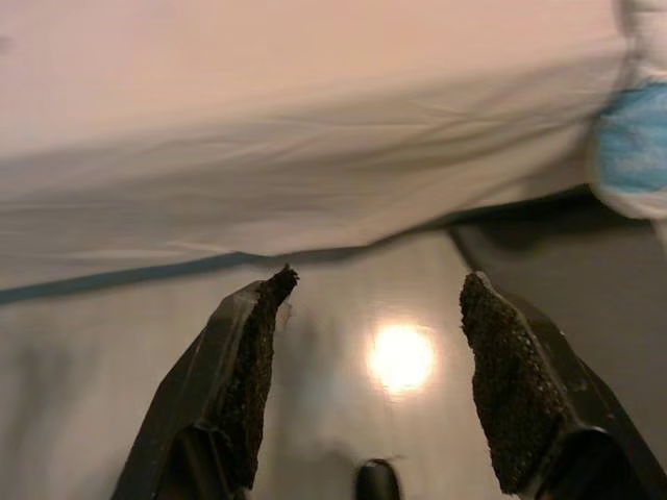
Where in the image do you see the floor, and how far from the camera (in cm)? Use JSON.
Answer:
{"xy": [405, 354], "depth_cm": 66.0}

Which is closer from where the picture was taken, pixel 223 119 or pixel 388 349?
pixel 223 119

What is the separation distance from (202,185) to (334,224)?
140mm

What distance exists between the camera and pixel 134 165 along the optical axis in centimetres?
32.2

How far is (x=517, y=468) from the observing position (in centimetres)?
7.6

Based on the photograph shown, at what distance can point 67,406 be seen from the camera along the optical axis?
0.832m

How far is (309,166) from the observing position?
0.342 metres

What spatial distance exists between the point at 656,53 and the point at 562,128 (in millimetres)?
73

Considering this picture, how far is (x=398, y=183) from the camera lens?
14.81 inches

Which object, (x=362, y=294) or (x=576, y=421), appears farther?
(x=362, y=294)

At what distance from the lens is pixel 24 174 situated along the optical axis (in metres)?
0.320

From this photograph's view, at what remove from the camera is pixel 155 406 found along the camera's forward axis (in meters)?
0.067

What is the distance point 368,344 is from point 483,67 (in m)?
0.485

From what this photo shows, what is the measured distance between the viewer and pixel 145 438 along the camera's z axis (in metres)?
0.062

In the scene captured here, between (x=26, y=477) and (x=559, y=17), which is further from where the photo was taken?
(x=26, y=477)

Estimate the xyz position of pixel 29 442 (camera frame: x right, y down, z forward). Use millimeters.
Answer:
(-608, 390, 833)

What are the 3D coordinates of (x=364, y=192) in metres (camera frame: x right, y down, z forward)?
(0.027, -0.049, 0.383)

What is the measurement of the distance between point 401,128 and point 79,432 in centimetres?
87.6
